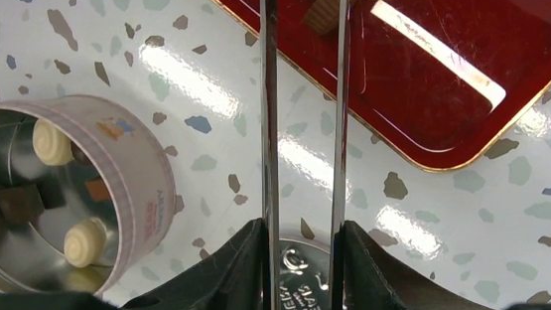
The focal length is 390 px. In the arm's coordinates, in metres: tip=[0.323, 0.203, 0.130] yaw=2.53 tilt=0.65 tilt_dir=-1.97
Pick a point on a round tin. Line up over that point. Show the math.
Round tin: pixel (22, 253)
Spot straight below the gripper: (333, 167)
Offset right in the picture ≈ -0.234 m
Offset up in the picture ≈ -0.069 m
Picture right, in the arm's axes = (cos(yaw), sin(yaw)) = (cos(2.53), sin(2.53)) = (-0.819, 0.574)
Picture up, in the arm's axes = (-sin(yaw), cos(yaw)) = (-0.574, -0.819)
Move = offset right * picture right + offset up * picture up = -0.234 * (-0.819, 0.574) + (-0.069) * (-0.574, -0.819) = (0.231, -0.078) m
Goal = tip + move = (0.323, 0.203) + (0.231, -0.078) = (0.554, 0.125) m
Distance to move = sqrt(0.231^2 + (-0.078)^2) = 0.244 m
Lined up before moving (within 0.02 m)? 0.244 >= 0.02, so no
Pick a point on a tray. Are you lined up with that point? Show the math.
Tray: pixel (470, 25)
Spot straight below the gripper: (333, 167)
Offset right in the picture ≈ 0.079 m
Offset up in the picture ≈ 0.087 m
Picture right, in the arm's axes = (cos(yaw), sin(yaw)) = (cos(2.53), sin(2.53)) = (-0.819, 0.574)
Picture up, in the arm's axes = (-sin(yaw), cos(yaw)) = (-0.574, -0.819)
Move = offset right * picture right + offset up * picture up = 0.079 * (-0.819, 0.574) + 0.087 * (-0.574, -0.819) = (-0.115, -0.026) m
Goal = tip + move = (0.323, 0.203) + (-0.115, -0.026) = (0.208, 0.177) m
Distance to move = sqrt((-0.115)^2 + (-0.026)^2) = 0.118 m
Lined up (within 0.02 m)? 0.118 >= 0.02, so no
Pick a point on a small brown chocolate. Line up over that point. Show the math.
Small brown chocolate: pixel (322, 17)
Spot straight below the gripper: (333, 167)
Offset right in the picture ≈ -0.004 m
Offset up in the picture ≈ 0.091 m
Picture right, in the arm's axes = (cos(yaw), sin(yaw)) = (cos(2.53), sin(2.53)) = (-0.819, 0.574)
Picture up, in the arm's axes = (-sin(yaw), cos(yaw)) = (-0.574, -0.819)
Move = offset right * picture right + offset up * picture up = -0.004 * (-0.819, 0.574) + 0.091 * (-0.574, -0.819) = (-0.049, -0.077) m
Goal = tip + move = (0.323, 0.203) + (-0.049, -0.077) = (0.274, 0.126) m
Distance to move = sqrt((-0.049)^2 + (-0.077)^2) = 0.091 m
Lined up before moving (within 0.02 m)? 0.091 >= 0.02, so no
